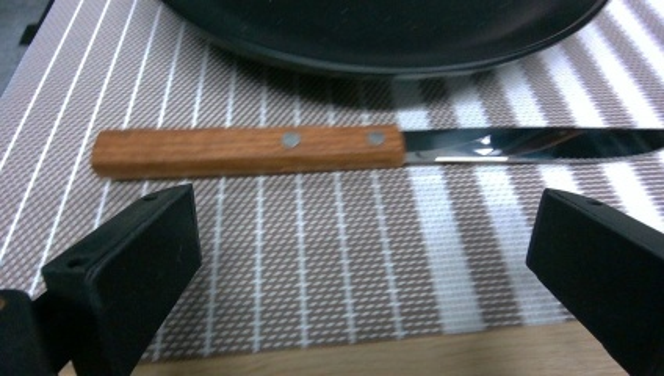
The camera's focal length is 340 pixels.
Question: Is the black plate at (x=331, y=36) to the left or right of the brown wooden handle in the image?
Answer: Right.

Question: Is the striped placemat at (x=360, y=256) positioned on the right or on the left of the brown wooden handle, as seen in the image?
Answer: Right.

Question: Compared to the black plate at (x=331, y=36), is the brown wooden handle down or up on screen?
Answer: Down.

